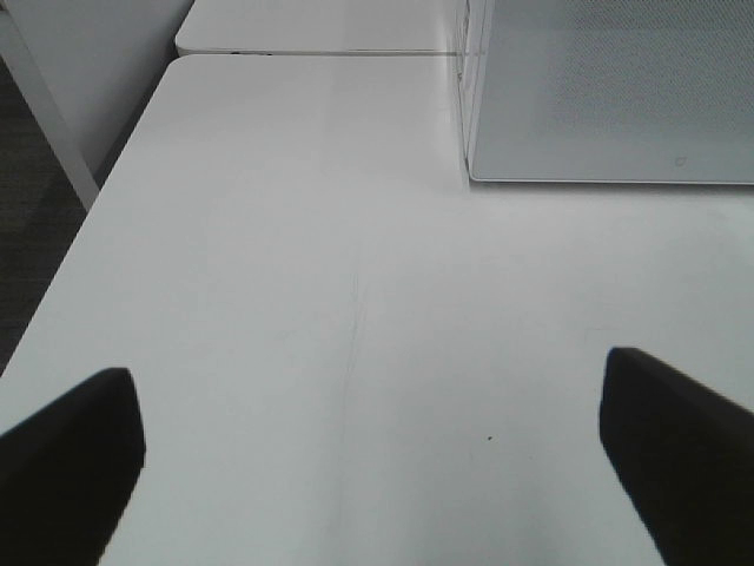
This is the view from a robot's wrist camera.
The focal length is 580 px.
Along the line the hand is pointing, how far ahead of the fingertips does the microwave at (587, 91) lie in cm? A rough figure will do. Reply in plain English.

The approach depth from the fingertips to the microwave is about 38 centimeters.

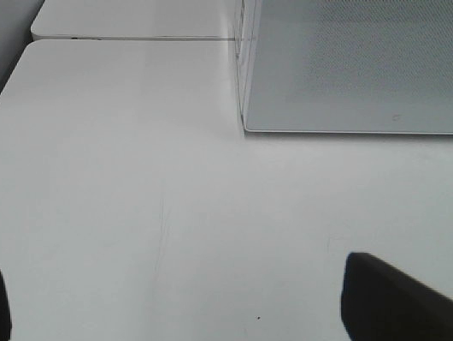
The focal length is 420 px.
Along the line the hand is pointing, how far ahead of the fingertips does the microwave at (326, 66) lie in cm? A rough figure will do. Reply in plain English.

The approach depth from the fingertips to the microwave is about 37 centimeters.

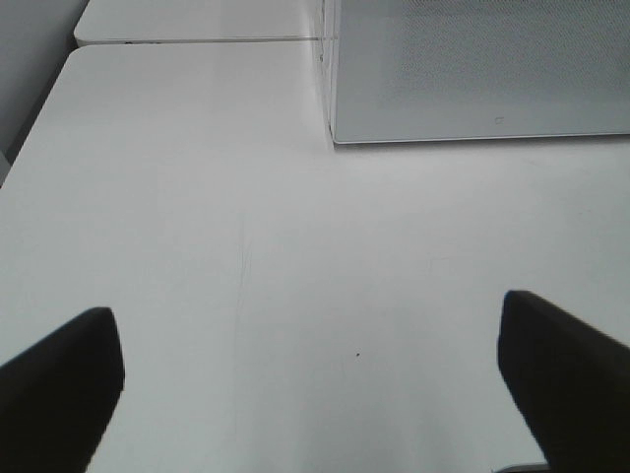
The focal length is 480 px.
Along the line the hand is pointing, how far ahead of the fingertips does the microwave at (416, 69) lie in cm? A rough figure will do. Reply in plain English.

The approach depth from the fingertips to the microwave is about 38 centimeters.

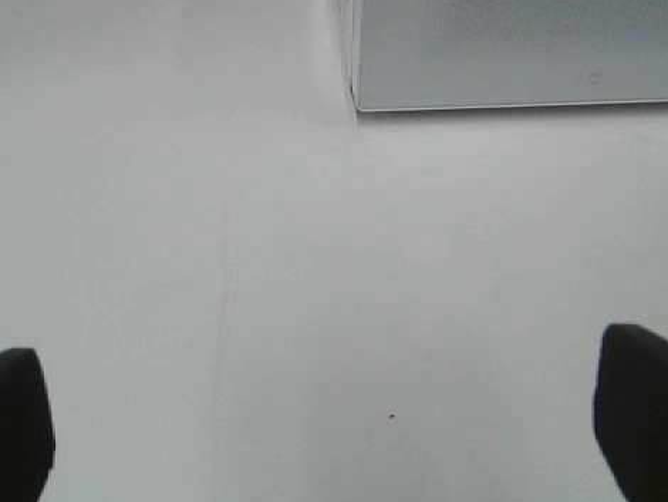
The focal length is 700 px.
Along the line the hand is pointing, how far ahead of the fingertips does the microwave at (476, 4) lie in cm? A rough figure will do. Reply in plain English.

The approach depth from the fingertips to the microwave is about 38 centimeters.

